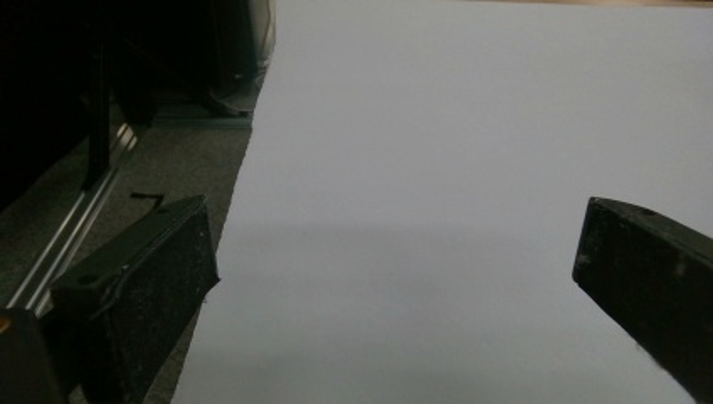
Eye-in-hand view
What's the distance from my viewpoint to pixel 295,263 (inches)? 6.6
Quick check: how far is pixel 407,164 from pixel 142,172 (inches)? 42.5
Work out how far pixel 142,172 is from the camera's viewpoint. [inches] 41.9
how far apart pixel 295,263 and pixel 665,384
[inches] 5.9
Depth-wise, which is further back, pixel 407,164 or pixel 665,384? pixel 407,164
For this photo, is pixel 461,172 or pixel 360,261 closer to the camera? pixel 360,261
